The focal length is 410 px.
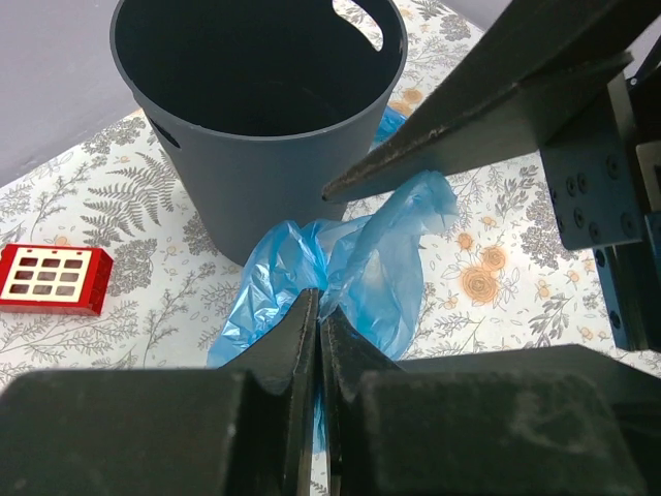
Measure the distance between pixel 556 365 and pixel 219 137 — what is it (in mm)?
191

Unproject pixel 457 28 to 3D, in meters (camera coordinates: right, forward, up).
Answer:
(0.220, 0.654, 0.364)

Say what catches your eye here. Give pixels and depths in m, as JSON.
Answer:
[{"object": "red-and-white tile", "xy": [55, 279], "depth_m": 0.395}, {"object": "bin", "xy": [259, 124], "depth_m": 0.450}]

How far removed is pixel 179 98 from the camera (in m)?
0.35

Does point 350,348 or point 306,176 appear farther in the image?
point 306,176

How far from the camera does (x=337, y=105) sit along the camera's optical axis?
395 mm

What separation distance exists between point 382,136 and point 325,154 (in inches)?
11.81

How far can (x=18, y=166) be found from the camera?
0.48 metres

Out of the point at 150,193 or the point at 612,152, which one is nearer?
the point at 612,152

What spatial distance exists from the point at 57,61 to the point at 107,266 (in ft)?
0.76

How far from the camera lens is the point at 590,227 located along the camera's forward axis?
4.86 inches

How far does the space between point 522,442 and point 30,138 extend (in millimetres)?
586

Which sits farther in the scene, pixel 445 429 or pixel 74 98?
pixel 74 98

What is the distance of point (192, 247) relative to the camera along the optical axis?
0.46 meters

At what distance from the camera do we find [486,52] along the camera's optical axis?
0.306ft

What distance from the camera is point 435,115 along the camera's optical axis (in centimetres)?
11.0

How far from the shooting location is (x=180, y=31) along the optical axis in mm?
321

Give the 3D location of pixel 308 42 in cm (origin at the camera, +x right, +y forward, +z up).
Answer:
(-1.3, 36.5, 18.9)
